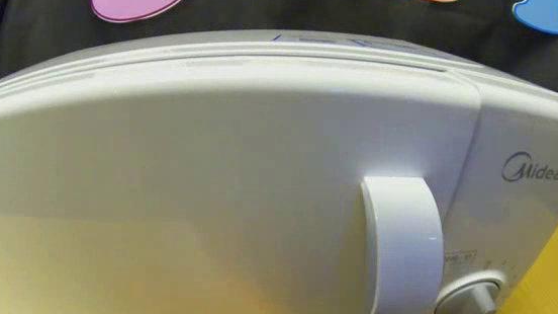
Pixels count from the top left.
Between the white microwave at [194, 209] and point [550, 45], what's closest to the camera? That would be the white microwave at [194, 209].
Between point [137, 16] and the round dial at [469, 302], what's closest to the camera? That would be the round dial at [469, 302].
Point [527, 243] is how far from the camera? Depth: 107 mm.
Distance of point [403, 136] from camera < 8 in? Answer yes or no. Yes
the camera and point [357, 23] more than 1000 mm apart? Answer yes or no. No
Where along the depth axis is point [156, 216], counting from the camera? Roughly 102 mm.
